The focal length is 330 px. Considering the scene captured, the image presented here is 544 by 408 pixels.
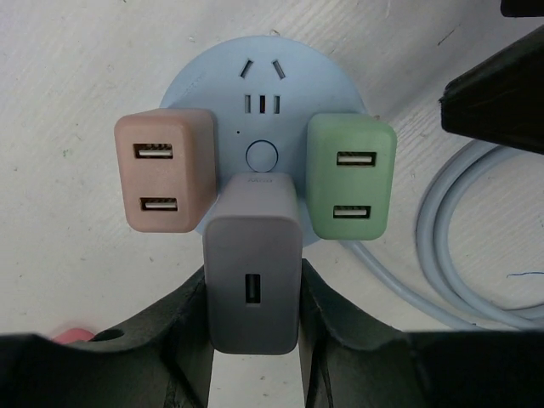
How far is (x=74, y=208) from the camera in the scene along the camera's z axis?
0.193 meters

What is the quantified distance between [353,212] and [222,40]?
4.40 inches

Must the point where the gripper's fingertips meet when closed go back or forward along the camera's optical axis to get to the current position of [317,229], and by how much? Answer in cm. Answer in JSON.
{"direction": "back", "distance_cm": 3.4}

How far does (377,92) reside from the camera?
6.58 inches

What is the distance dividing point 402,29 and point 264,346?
0.155 metres

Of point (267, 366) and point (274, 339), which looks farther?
point (267, 366)

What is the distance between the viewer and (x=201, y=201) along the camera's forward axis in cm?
12.0

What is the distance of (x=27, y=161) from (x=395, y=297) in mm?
231

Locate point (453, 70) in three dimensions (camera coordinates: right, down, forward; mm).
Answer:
(87, -67, 163)

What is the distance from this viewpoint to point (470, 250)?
0.192 m

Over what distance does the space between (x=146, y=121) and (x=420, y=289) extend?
179 mm

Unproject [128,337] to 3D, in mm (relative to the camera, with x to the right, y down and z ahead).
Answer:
(-31, 27, 69)

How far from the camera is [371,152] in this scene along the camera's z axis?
0.105 metres

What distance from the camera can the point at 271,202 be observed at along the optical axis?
112mm

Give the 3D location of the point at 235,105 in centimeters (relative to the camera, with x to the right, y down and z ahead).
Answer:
(-1.8, -4.3, 14.0)

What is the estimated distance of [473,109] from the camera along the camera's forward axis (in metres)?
0.084

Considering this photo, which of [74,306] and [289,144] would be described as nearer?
[289,144]

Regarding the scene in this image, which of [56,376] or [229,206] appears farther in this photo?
[229,206]

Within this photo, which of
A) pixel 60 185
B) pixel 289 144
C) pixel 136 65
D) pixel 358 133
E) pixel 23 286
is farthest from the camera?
pixel 23 286

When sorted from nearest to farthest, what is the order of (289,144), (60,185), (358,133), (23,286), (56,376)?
(56,376) → (358,133) → (289,144) → (60,185) → (23,286)

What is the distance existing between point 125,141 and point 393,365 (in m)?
0.098

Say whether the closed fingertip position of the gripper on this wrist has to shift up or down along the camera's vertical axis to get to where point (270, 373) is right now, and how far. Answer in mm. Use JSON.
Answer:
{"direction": "down", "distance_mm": 90}

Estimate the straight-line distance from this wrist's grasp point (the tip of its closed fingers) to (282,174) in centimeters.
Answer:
4.0

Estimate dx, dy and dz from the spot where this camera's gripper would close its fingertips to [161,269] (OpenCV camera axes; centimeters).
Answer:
(-6.4, 1.4, 5.6)

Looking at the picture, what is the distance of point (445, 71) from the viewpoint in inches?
6.41

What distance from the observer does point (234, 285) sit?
4.23 inches

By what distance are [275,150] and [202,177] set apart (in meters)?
0.039
